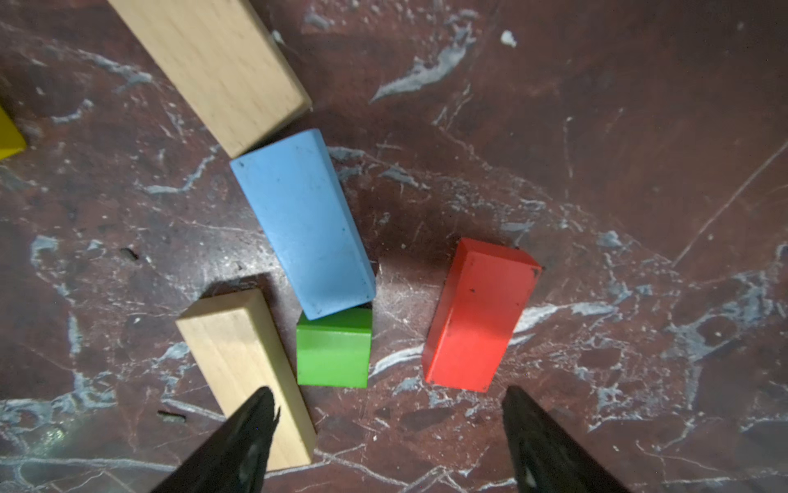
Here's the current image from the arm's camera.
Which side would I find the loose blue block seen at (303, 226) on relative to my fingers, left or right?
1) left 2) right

1

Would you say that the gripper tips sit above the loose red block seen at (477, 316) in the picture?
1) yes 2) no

2

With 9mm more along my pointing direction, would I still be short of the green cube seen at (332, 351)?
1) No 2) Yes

2

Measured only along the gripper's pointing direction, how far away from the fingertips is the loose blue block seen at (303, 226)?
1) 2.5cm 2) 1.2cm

1

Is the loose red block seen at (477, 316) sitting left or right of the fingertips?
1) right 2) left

1

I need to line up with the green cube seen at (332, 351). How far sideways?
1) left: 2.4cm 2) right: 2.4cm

1

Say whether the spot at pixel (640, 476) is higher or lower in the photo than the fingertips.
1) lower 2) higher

1

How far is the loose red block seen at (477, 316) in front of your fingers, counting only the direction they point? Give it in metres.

0.025m.

